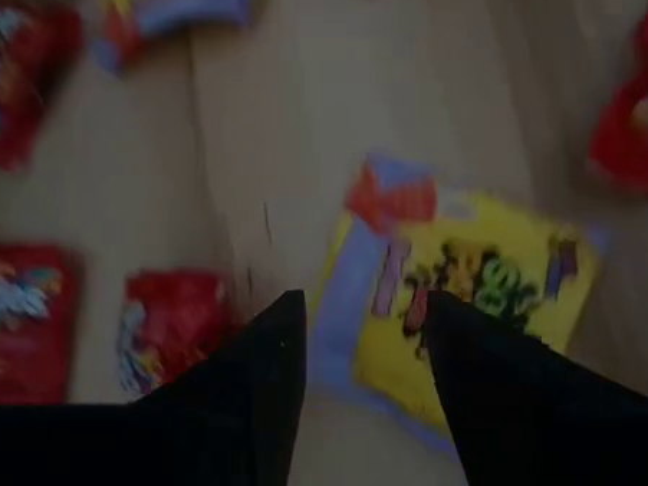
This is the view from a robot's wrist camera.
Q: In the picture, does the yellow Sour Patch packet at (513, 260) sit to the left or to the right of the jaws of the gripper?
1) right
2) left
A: 1
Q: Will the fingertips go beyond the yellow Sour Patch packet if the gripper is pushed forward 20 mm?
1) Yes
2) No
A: 2
